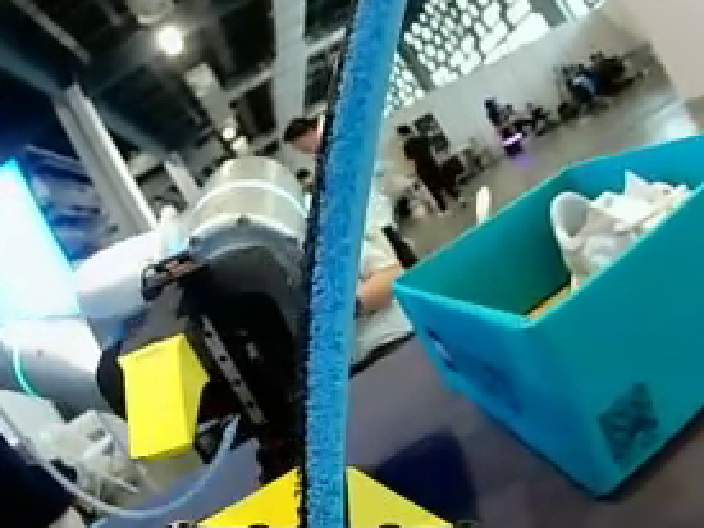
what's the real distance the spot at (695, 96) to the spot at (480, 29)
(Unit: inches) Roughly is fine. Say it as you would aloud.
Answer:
One hundred forty-seven inches.
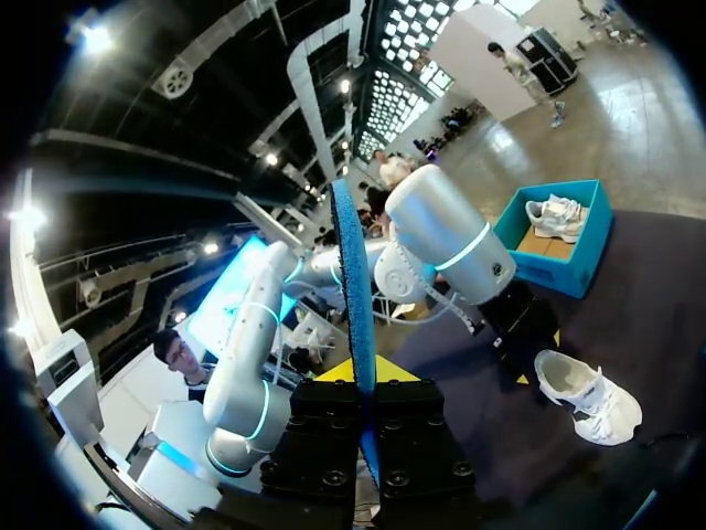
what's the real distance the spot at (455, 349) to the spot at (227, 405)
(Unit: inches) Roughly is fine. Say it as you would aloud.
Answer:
Twenty-seven inches.
